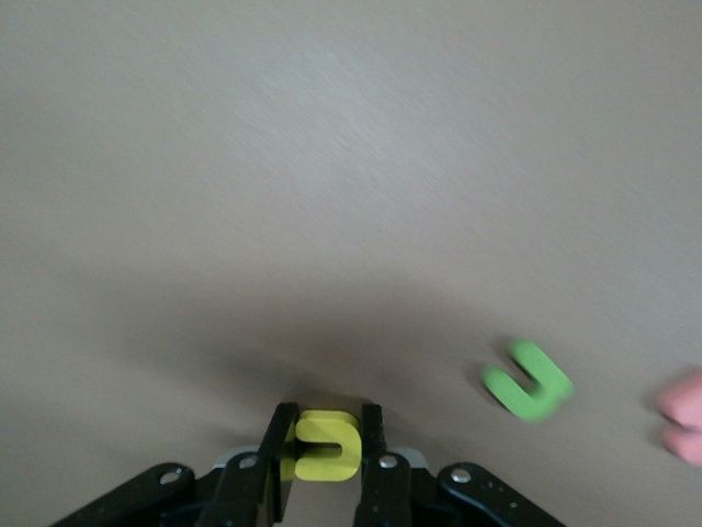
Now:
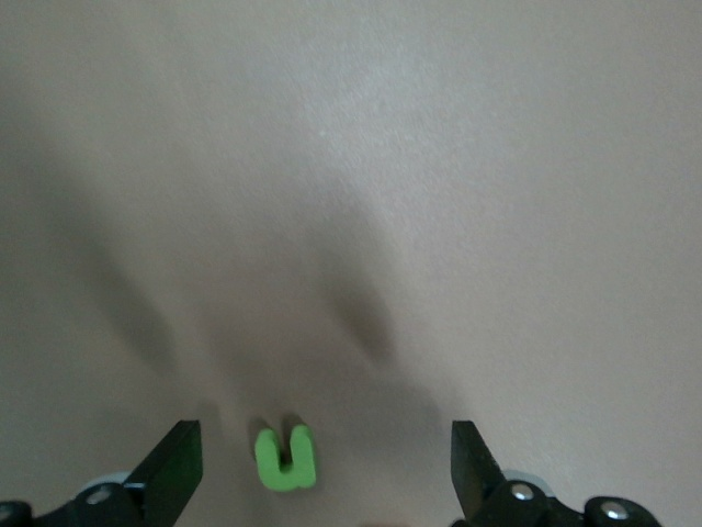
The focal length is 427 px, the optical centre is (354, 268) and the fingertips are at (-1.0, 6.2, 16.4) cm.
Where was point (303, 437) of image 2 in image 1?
[532, 352]
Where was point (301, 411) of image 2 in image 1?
[506, 328]
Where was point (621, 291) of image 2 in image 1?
out of view
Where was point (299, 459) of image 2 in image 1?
[544, 373]
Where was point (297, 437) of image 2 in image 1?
[526, 356]
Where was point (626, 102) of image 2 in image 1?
out of view
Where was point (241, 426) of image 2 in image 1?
[459, 380]
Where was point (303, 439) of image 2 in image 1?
[533, 354]
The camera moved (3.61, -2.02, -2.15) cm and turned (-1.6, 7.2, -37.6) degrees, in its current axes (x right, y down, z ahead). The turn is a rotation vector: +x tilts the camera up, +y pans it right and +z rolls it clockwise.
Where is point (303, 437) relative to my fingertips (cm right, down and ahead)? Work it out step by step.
Match in image 1: (532, 352)
Lens distortion: small
Without the rotation = (532, 352) rotated by (1.6, -7.2, 37.6) degrees = (395, 409)
Disparity in x = 395 - 303 = 92 px
Pixels from centre = 395 - 354 = 41 px
Depth = (focal length * move right - pixels from centre * move ahead) / disparity = (427 * 3.61 - 41 * (-2.15)) / 92 = (1541.47 - (-88.15)) / 92 = 1629.62 / 92 = 17.7 cm
Right of the camera = (x - centre x) * depth / focal length = (303 - 354) * 17.7 / 427 = -2.1 cm
Down from the camera = (y - centre y) * depth / focal length = (437 - 268) * 17.7 / 427 = 7.0 cm
From the fingertips = (right, down, depth) - fingertips = (-2.1, 7.0, 17.7) - (-1.0, 6.2, 16.4) = (-1.1, 0.8, 1.3) cm
If I closed now, would that point be between the fingertips? maybe
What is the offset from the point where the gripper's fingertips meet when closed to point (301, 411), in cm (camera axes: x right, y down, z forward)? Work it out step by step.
Match in image 1: (506, 328)
Lens distortion: small
Without the rotation = (506, 328) rotated by (1.6, -7.2, 37.6) degrees = (389, 376)
Disparity in x = 389 - 301 = 88 px
Pixels from centre = 389 - 354 = 35 px
Depth = (focal length * move right - pixels from centre * move ahead) / disparity = (427 * 3.61 - 35 * (-2.15)) / 88 = (1541.47 - (-75.25)) / 88 = 1616.72 / 88 = 18.4 cm
Right of the camera = (x - centre x) * depth / focal length = (301 - 354) * 18.4 / 427 = -2.3 cm
Down from the camera = (y - centre y) * depth / focal length = (411 - 268) * 18.4 / 427 = 6.2 cm
From the fingertips = (right, down, depth) - fingertips = (-2.3, 6.2, 18.4) - (-1.0, 6.2, 16.4) = (-1.3, 0.0, 2.0) cm
If I closed now, would that point be between the fingertips? no
